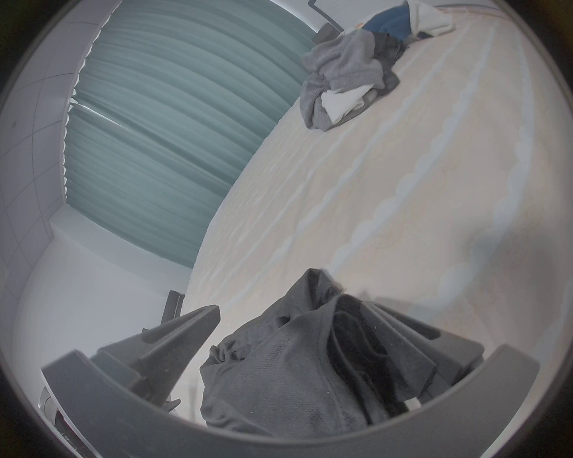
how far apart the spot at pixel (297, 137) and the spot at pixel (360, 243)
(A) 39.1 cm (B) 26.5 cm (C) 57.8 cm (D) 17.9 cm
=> (A)
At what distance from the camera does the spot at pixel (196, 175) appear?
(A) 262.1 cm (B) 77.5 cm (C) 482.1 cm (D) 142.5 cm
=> (D)
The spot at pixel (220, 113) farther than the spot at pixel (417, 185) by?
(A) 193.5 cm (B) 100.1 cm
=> (B)
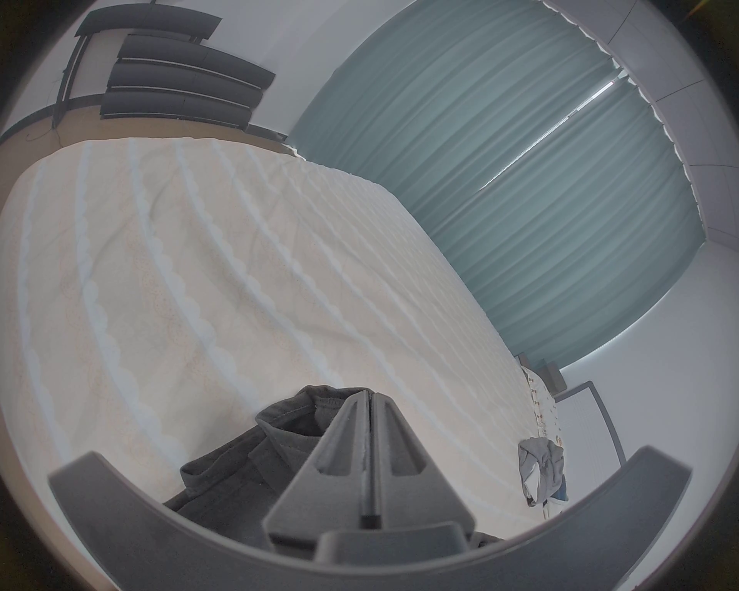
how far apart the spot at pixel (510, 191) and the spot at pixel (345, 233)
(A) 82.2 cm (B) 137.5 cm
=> (B)
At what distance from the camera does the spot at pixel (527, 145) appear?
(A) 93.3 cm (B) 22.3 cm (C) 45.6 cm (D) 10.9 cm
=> (A)
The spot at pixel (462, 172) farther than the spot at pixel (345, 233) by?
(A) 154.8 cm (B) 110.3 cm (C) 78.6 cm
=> (C)
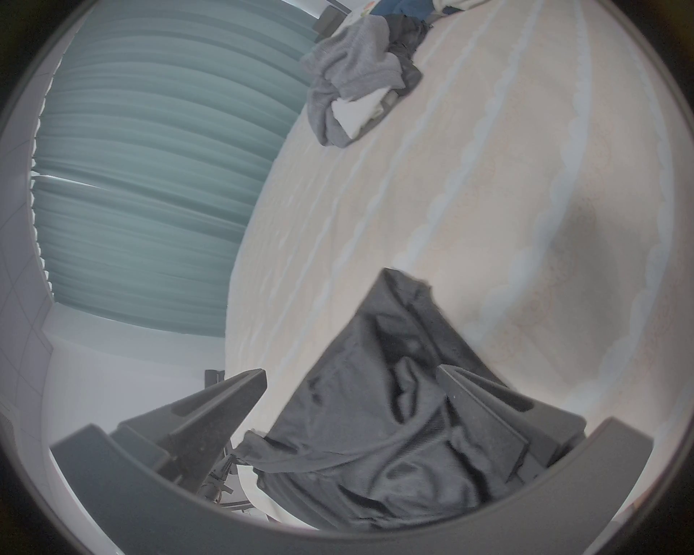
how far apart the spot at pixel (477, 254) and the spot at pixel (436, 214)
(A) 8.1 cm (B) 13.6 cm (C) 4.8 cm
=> (C)
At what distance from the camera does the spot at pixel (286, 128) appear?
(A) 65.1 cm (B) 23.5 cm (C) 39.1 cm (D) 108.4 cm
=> (D)
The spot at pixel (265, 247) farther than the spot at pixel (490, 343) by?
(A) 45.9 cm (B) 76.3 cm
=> (A)
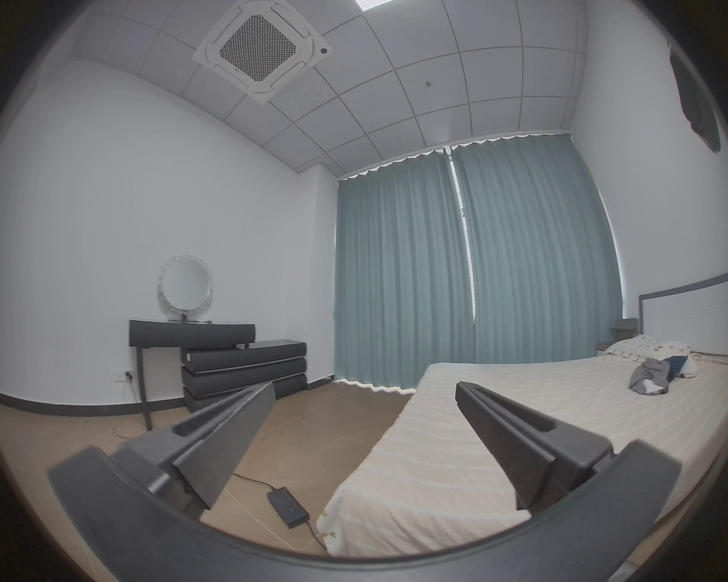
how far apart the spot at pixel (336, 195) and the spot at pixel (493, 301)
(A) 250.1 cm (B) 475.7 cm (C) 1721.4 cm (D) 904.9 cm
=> (A)
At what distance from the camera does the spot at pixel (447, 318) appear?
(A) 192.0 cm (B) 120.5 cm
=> (A)
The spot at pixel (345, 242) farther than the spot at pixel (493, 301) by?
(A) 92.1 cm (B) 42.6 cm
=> (A)
